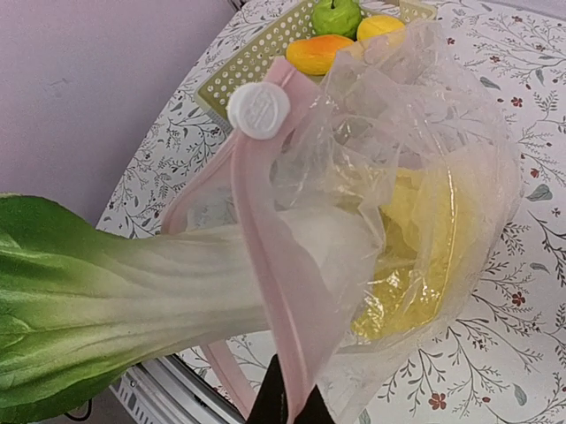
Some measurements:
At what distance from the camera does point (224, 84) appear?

0.404 metres

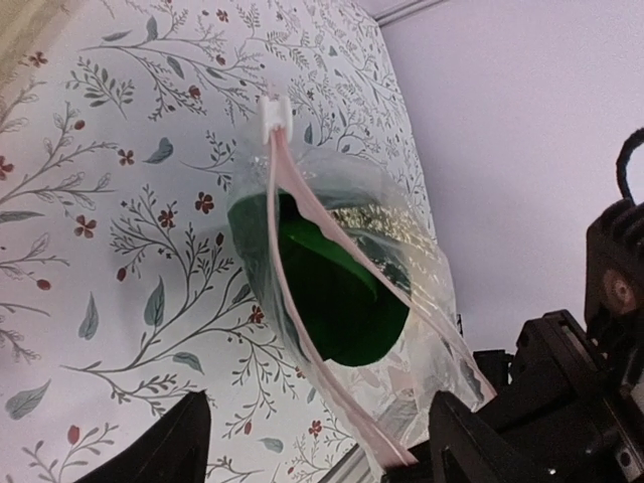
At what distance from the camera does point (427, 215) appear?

0.652 metres

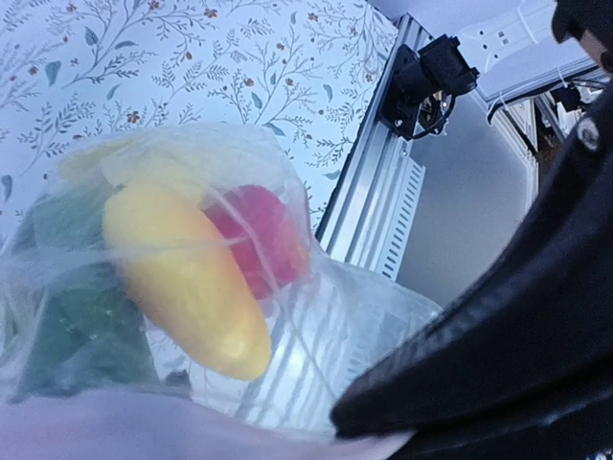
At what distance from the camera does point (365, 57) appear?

0.468 metres

